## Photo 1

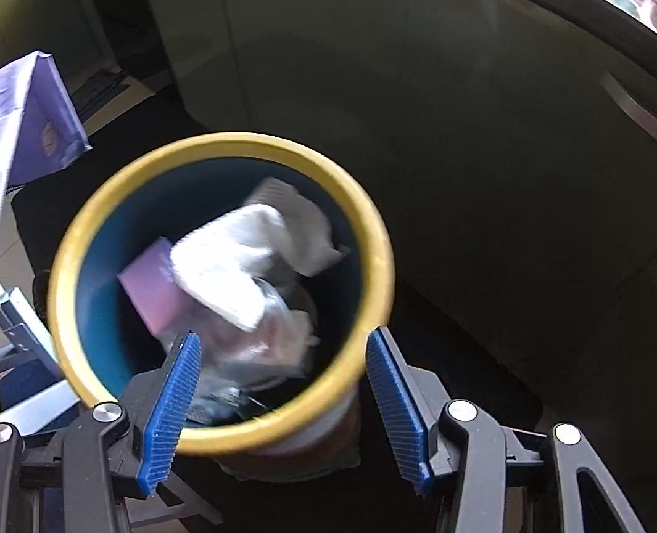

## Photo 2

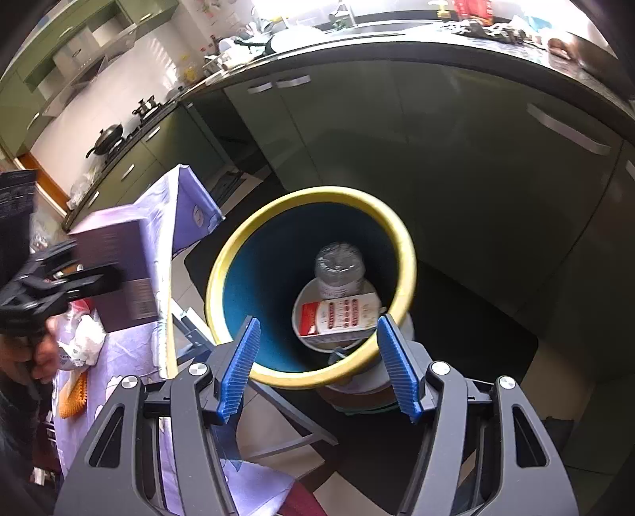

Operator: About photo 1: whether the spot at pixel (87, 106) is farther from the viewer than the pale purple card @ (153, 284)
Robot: yep
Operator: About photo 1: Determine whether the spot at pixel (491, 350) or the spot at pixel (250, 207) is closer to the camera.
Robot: The spot at pixel (250, 207) sits closer.
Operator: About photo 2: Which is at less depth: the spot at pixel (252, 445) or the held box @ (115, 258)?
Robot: Should be the held box @ (115, 258).
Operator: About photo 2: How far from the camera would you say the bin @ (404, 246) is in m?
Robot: Close to 0.217 meters.
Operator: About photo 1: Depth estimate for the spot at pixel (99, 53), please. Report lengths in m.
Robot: About 1.424 meters.
